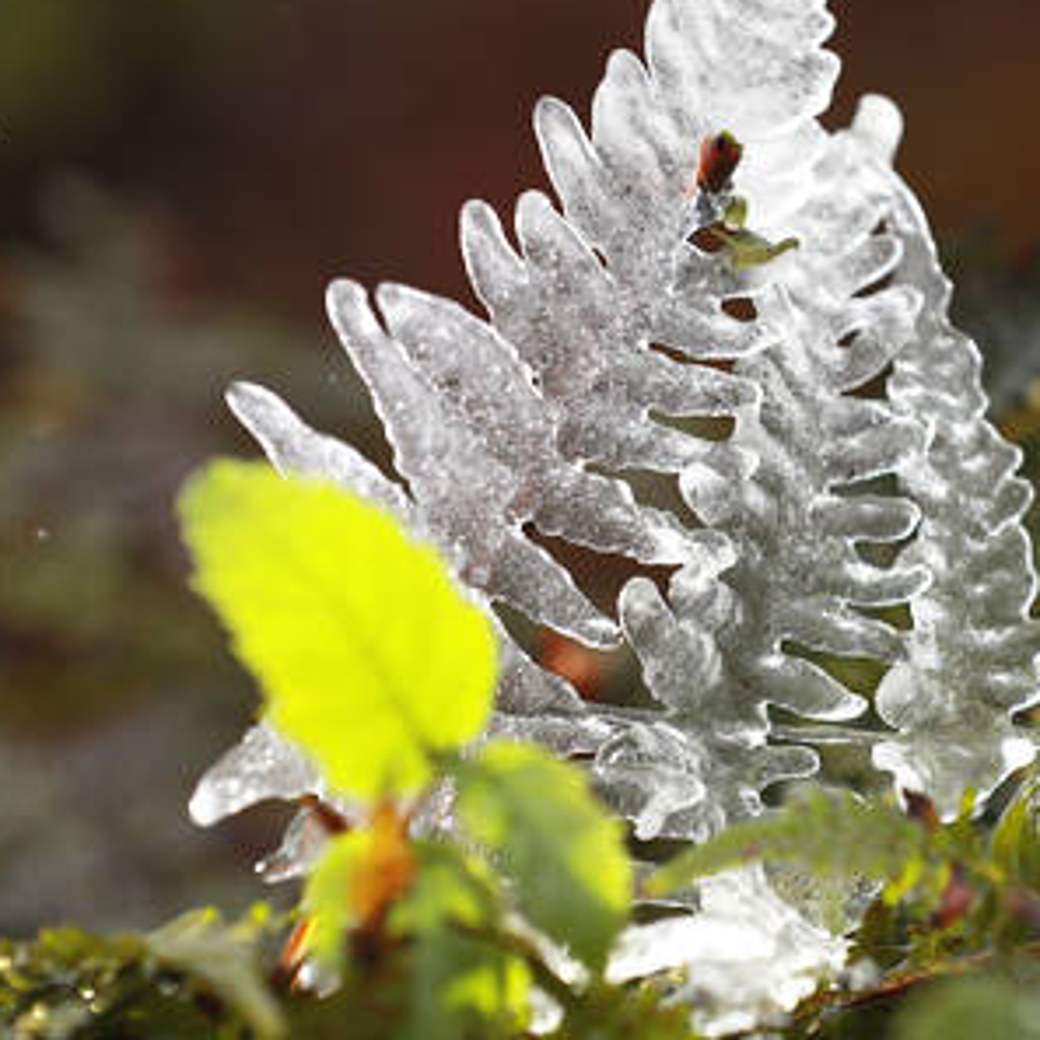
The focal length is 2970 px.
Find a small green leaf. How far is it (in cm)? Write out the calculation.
Location: (341, 625)
Edge pixels: (208, 467), (446, 747)
Span in the image = sqrt((446 - 208)^2 + (747 - 467)^2) = 367 px
Real span ≈ 2.4 cm
Depth = focal length * real span / span in the image = 2970 * 2.4 / 367 = 19.4 cm
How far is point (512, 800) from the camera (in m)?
0.20
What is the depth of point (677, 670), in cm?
22.6
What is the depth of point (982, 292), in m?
0.29
